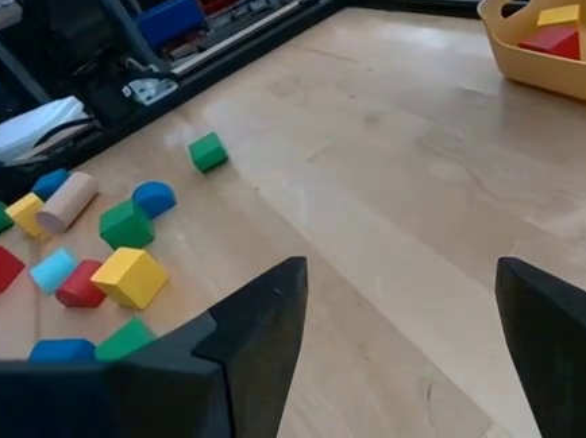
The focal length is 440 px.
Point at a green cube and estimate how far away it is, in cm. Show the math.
Position in the image: (124, 223)
Edges: (108, 243), (143, 213)
Span in the image = √((143 − 108)² + (243 − 213)²) = 46 px
True span ≈ 3.4 cm
Depth = focal length × true span ÷ span in the image = 440 × 3.4 ÷ 46 = 32.5 cm
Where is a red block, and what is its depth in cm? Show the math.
Position in the image: (77, 294)
Edges: (80, 263), (80, 306)
Span in the image = 306 − 263 = 43 px
True span ≈ 3.2 cm
Depth = focal length × true span ÷ span in the image = 440 × 3.2 ÷ 43 = 32.7 cm
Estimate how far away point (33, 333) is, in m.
0.321
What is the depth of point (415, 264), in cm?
24.9
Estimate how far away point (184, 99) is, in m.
0.597
